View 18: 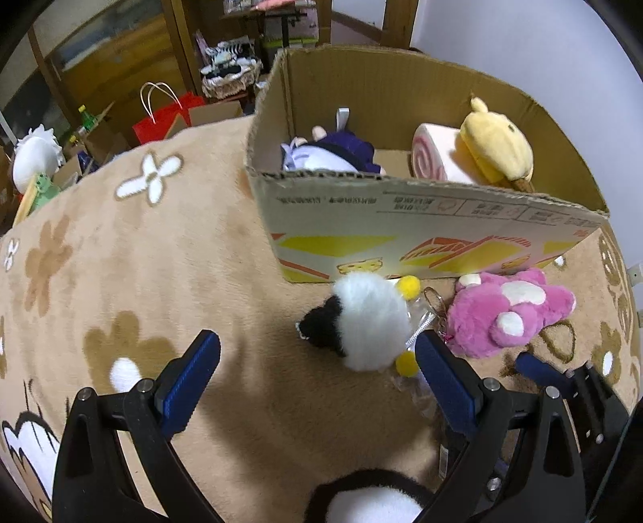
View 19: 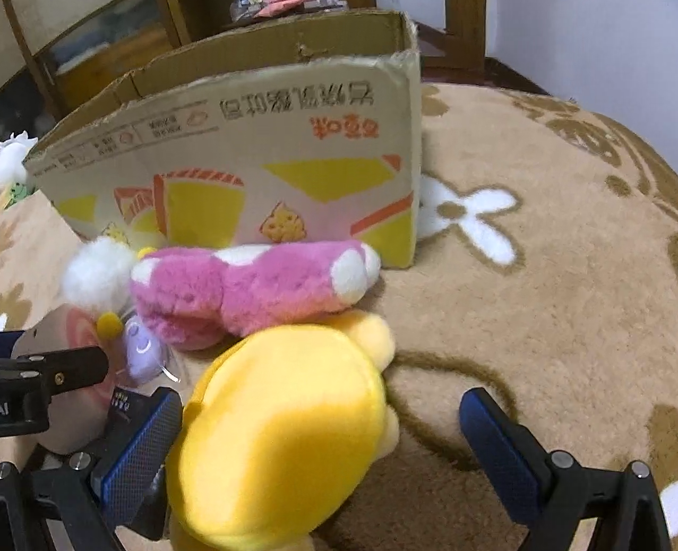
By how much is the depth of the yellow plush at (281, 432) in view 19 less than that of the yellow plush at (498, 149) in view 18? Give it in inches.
1.4 inches.
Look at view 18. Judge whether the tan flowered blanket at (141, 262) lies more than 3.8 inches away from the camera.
Yes.
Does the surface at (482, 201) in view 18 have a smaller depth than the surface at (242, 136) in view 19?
Yes.
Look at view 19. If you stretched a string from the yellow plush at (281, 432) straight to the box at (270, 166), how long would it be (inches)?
Roughly 4.0 inches.
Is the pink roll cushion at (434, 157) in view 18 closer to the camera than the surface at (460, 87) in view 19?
Yes.
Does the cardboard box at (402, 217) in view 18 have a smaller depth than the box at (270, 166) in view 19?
Yes.
